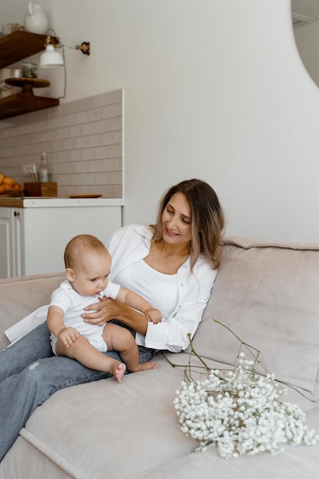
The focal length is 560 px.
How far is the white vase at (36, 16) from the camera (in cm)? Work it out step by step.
Opposite edges: (36, 3), (36, 33)
Physical span ~ 21.7 cm
Span in the image = 33 - 3 = 30 px
Distance = focal length * physical span / span in the image = 560 * 21.7 / 30 = 405.1 cm
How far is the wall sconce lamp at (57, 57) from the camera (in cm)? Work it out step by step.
Opposite edges: (45, 48), (89, 55)
Physical span ~ 28.4 cm
Span in the image = sqrt((89 - 45)**2 + (55 - 48)**2) = 45 px
Distance = focal length * physical span / span in the image = 560 * 28.4 / 45 = 353.4 cm
